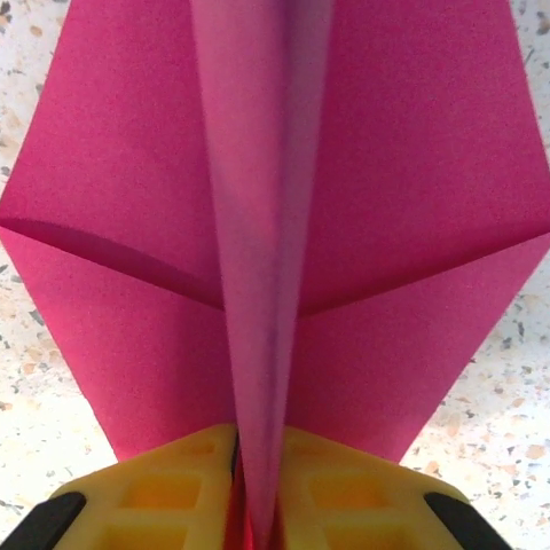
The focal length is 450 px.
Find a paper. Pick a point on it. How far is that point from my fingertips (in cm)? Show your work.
Where the fingertips would meet: at (252, 446), depth: about 9.3 cm
Paper: at (387, 220), depth: about 8.1 cm
Ahead = object depth - fingertip depth = 8.1 - 9.3 = -1.2 cm
Right of the fingertips: about 2.4 cm
Down from the fingertips: about -4.5 cm
Total distance = sqrt(ahead^2 + right^2 + down^2) = sqrt((-1.2)^2 + 2.4^2 + (-4.5)^2) = 5.2 cm
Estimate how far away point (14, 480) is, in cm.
10.3
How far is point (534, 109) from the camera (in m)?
0.078
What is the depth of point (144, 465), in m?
0.071
